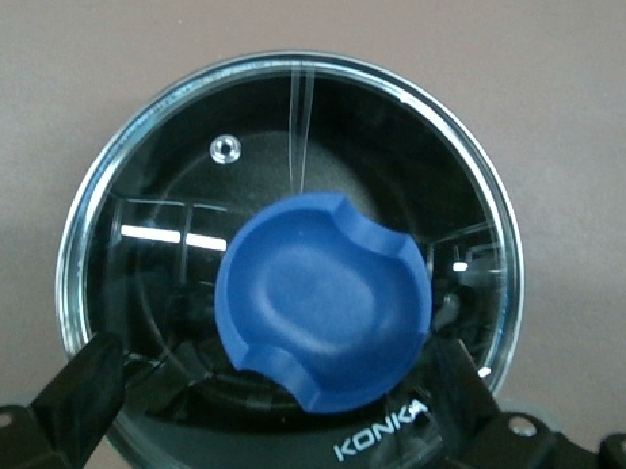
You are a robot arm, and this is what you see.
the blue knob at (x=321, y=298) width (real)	6 centimetres
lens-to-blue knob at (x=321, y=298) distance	15 centimetres
